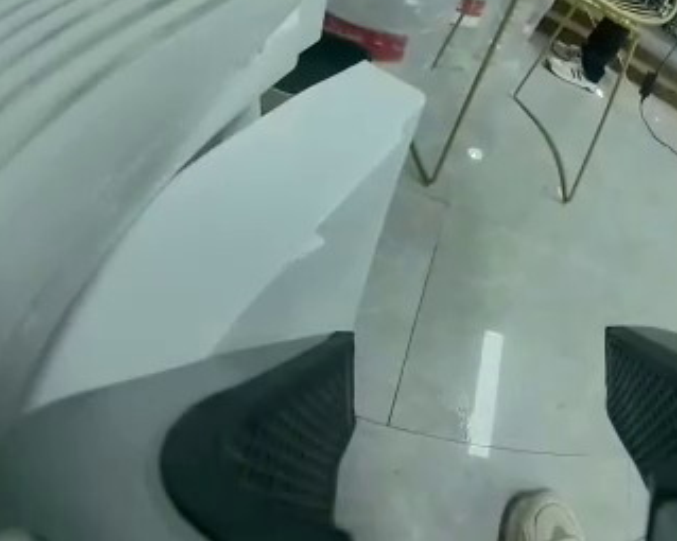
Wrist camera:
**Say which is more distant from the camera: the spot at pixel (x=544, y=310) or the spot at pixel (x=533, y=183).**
spot at pixel (x=533, y=183)

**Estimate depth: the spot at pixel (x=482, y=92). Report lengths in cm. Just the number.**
80.6

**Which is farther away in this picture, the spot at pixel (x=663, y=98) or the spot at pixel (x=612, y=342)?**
spot at pixel (x=663, y=98)

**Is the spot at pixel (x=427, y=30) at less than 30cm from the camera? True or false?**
False

